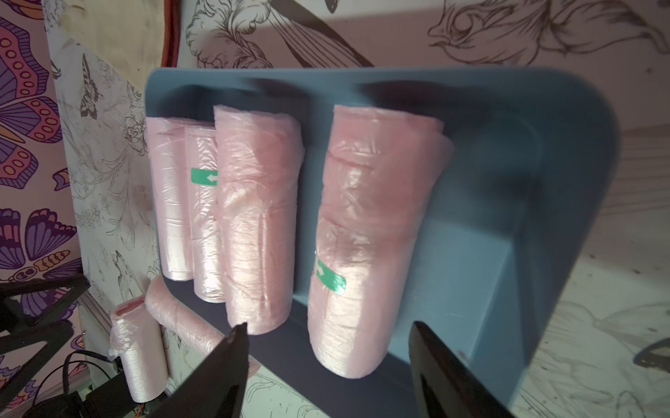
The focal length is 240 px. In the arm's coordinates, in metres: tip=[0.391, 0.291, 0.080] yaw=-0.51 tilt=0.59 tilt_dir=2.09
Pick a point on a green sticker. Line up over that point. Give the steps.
Green sticker: at (333, 280)
Going straight down, the gripper lands at: (354, 309)
Error right in the image ≈ -0.010 m
Error up in the image ≈ 0.012 m
Image right, in the arm's axes = (cos(yaw), sin(yaw)) = (cos(-0.51), sin(-0.51)) = (0.873, -0.488)
Image up, in the arm's axes = (-sin(yaw), cos(yaw)) = (0.488, 0.873)
Move = error right · image right + error up · image up = -0.010 · (0.873, -0.488) + 0.012 · (0.488, 0.873) = (-0.003, 0.015) m
New position = tip + move = (0.391, 0.291) + (-0.003, 0.015) = (0.388, 0.306) m
Length of the move = √((-0.003)² + 0.015²) = 0.015 m
Lined up before the move (within 0.02 m)? 0.015 < 0.02, so yes
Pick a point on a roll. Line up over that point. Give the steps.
Roll: at (261, 151)
Going straight down, the gripper lands at: (354, 309)
Error right in the image ≈ -0.057 m
Error up in the image ≈ 0.071 m
Image right, in the arm's axes = (cos(yaw), sin(yaw)) = (cos(-0.51), sin(-0.51)) = (0.873, -0.488)
Image up, in the arm's axes = (-sin(yaw), cos(yaw)) = (0.488, 0.873)
Move = error right · image right + error up · image up = -0.057 · (0.873, -0.488) + 0.071 · (0.488, 0.873) = (-0.015, 0.090) m
New position = tip + move = (0.391, 0.291) + (-0.015, 0.090) = (0.376, 0.381) m
Length of the move = √((-0.015)² + 0.090²) = 0.091 m
Lined up before the move (within 0.02 m)? 0.091 ≥ 0.02, so no
